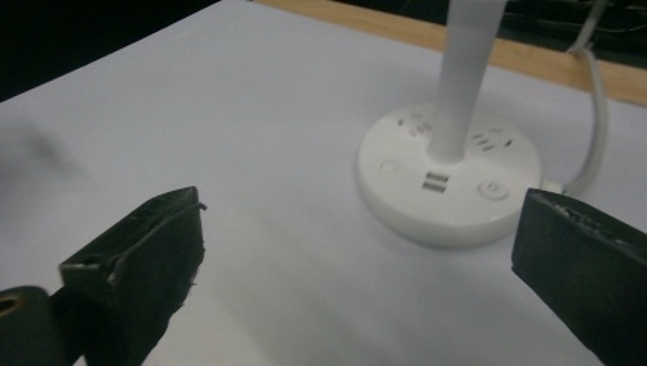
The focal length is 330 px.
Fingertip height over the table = 10.1 cm
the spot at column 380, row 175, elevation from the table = 2.9 cm
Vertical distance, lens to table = 19.1 cm
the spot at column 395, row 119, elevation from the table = 3.0 cm
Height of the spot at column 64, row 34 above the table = 1.6 cm
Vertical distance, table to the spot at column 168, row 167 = 0.0 cm
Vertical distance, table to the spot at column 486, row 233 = 2.1 cm
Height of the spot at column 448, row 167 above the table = 3.0 cm
